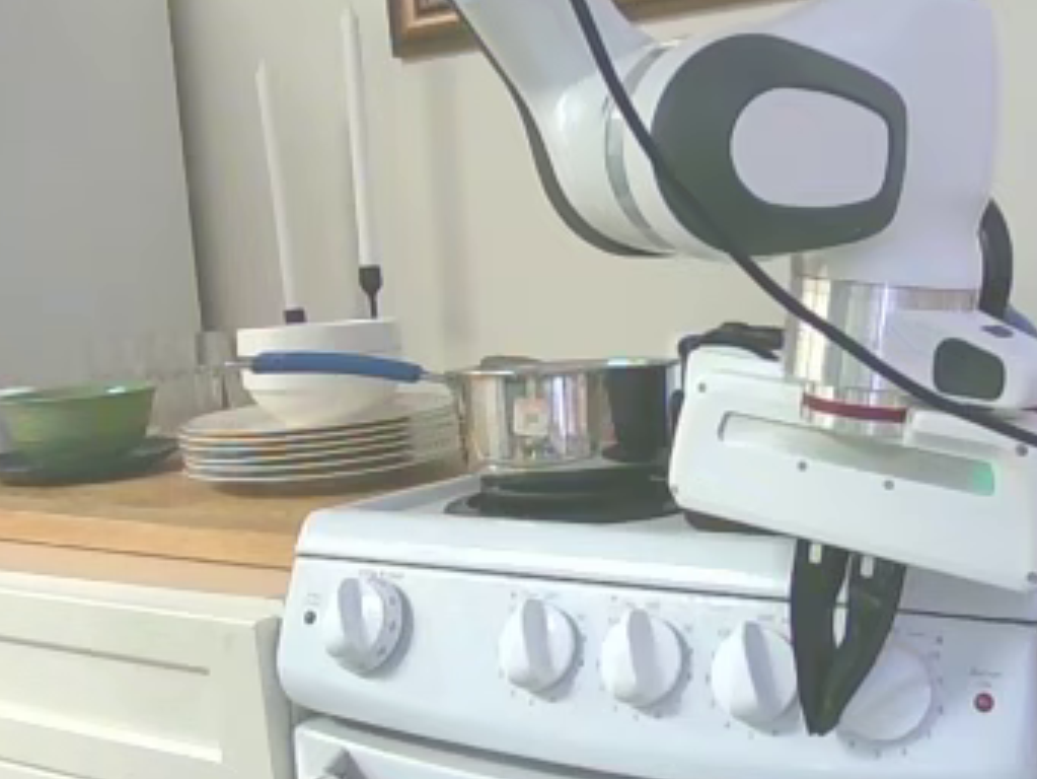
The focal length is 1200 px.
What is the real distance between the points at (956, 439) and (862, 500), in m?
0.06
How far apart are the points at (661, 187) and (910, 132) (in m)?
0.11
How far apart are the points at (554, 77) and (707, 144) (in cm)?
12.8
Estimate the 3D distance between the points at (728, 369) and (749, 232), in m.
0.13
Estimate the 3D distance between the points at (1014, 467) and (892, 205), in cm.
12.1
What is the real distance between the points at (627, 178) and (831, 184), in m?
0.08
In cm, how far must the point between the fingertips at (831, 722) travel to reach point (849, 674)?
3.6
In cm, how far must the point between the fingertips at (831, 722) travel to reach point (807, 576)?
7.5
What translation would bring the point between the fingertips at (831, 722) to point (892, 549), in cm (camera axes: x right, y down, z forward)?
2.2, -9.0, -4.6
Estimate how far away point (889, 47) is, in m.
0.49
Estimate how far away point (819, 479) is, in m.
0.56
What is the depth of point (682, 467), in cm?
60.8
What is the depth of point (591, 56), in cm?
55.2
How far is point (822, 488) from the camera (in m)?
0.56
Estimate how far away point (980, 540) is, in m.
0.52
